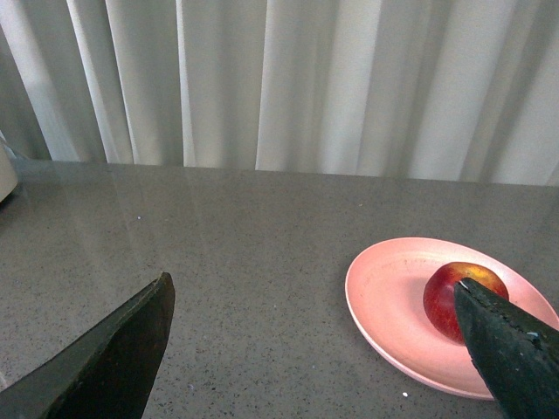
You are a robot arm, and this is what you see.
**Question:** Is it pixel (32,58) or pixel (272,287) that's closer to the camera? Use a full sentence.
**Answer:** Depth-wise, of pixel (32,58) and pixel (272,287), the nearer is pixel (272,287).

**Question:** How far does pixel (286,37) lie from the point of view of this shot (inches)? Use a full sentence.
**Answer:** The z-distance from the camera to pixel (286,37) is 23.0 inches.

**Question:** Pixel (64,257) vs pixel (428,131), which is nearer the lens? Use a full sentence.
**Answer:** Of the two, pixel (64,257) and pixel (428,131), the one nearest the camera is pixel (64,257).

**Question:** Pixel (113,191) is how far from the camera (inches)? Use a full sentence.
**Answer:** The scene depth at pixel (113,191) is 26.1 inches.

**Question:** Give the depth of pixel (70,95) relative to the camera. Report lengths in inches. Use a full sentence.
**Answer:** Looking through the camera, pixel (70,95) is about 27.3 inches away.

